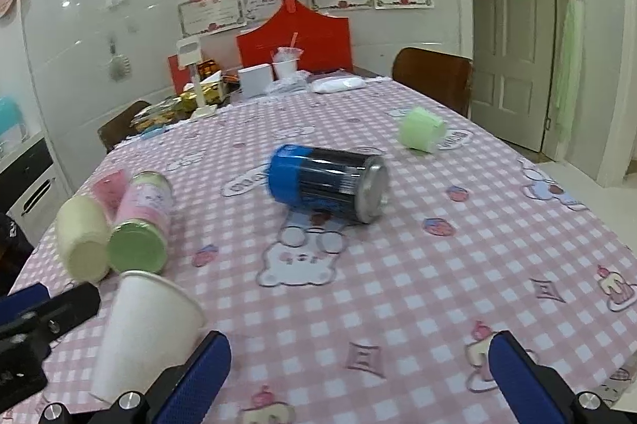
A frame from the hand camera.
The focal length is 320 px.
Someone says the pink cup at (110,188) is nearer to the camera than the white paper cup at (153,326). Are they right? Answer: no
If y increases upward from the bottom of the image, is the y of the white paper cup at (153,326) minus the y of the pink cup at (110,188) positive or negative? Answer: negative
